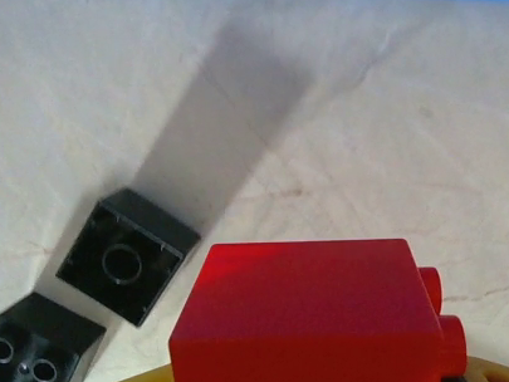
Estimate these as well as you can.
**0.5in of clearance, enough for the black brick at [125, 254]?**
No.

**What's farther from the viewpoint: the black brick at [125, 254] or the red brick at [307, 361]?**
black brick

